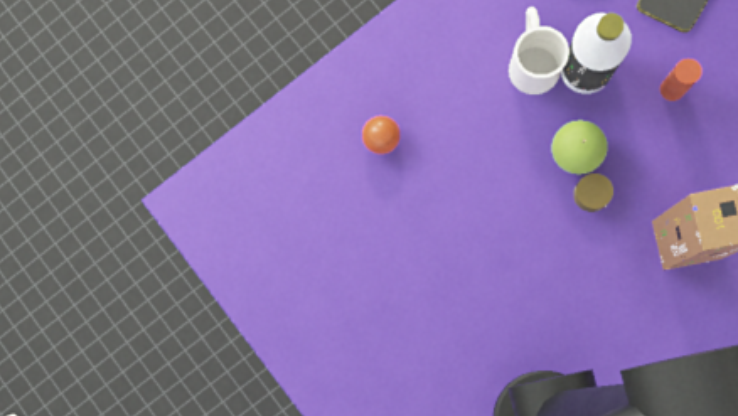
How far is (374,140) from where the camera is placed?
1.495 meters

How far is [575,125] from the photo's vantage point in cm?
148.1

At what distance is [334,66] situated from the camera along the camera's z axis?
156.1cm

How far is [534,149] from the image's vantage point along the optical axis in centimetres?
153.3

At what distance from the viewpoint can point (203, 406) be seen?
2311mm

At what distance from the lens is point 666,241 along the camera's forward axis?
145.8cm

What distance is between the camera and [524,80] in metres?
1.494

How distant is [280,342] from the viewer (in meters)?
1.503
